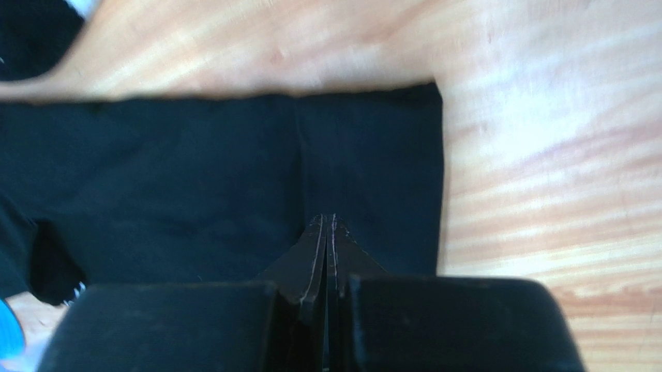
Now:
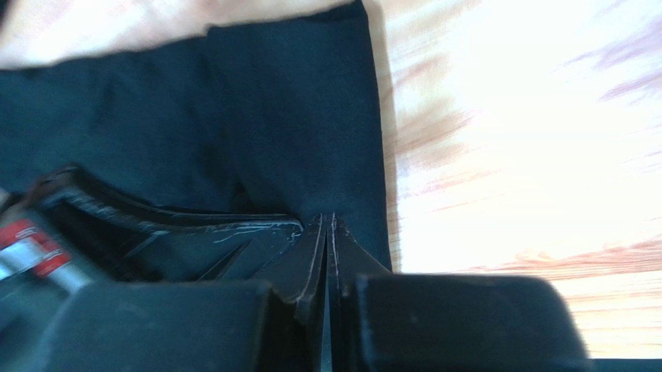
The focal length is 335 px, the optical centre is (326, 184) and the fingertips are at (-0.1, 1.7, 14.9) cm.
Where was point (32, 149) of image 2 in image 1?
[86, 177]
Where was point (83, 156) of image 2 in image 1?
[139, 187]
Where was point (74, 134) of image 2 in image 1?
[132, 168]
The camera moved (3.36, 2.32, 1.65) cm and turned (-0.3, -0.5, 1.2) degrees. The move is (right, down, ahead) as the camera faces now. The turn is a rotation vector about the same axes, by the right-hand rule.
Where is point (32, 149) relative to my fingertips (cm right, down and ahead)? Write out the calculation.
Match in image 1: (86, 177)
Lens distortion: small
With the camera's turn undone = (86, 177) rotated by (0.3, 0.5, -1.2) degrees = (90, 180)
Parallax in x = 90 - 32 = 58 px
Pixels from centre = 90 - 326 = -236 px
Depth = (focal length * move right - pixels from centre * move ahead) / parallax = (335 * 3.36 - (-236) * 1.65) / 58 = (1125.6 - (-389.4)) / 58 = 1515 / 58 = 26.1 cm
Right of the camera ≈ -23.2 cm
Down from the camera ≈ -2.9 cm
Offset = (right, down, depth) - fingertips = (-23.2, -2.9, 26.1) - (-0.1, 1.7, 14.9) = (-23.1, -4.6, 11.2) cm
Would closing now pinch that exact spot? no
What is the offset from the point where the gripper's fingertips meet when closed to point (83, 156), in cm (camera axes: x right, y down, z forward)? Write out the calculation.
Match in image 1: (139, 187)
Lens distortion: small
With the camera's turn undone = (139, 187) rotated by (0.3, 0.5, -1.2) degrees = (143, 189)
Parallax in x = 143 - 83 = 60 px
Pixels from centre = 143 - 326 = -183 px
Depth = (focal length * move right - pixels from centre * move ahead) / parallax = (335 * 3.36 - (-183) * 1.65) / 60 = (1125.6 - (-301.95)) / 60 = 1427.55 / 60 = 23.8 cm
Right of the camera ≈ -17.5 cm
Down from the camera ≈ -2.0 cm
Offset = (right, down, depth) - fingertips = (-17.5, -2.0, 23.8) - (-0.1, 1.7, 14.9) = (-17.4, -3.7, 8.9) cm
Would closing now pinch that exact spot? no
